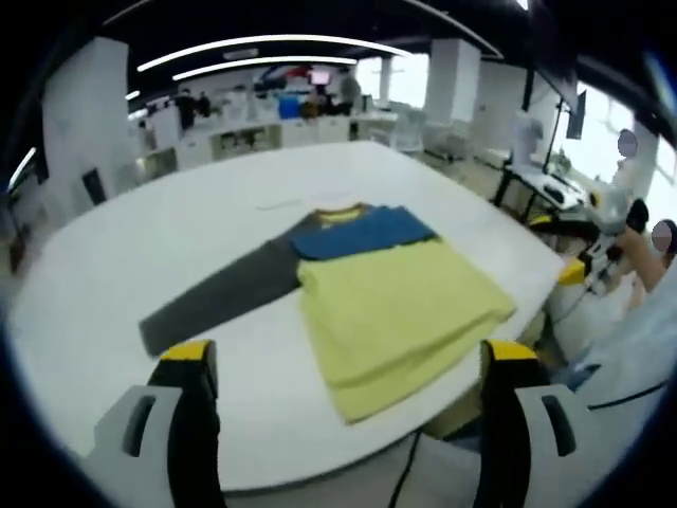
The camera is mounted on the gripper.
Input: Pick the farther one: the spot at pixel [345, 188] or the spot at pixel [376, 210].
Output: The spot at pixel [345, 188]
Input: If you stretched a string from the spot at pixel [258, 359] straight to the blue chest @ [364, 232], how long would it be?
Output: About 0.335 m
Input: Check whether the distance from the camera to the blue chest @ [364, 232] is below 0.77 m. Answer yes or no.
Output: Yes
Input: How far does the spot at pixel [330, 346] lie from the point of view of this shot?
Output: About 0.287 m
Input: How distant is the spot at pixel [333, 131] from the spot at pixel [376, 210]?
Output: About 2.155 m
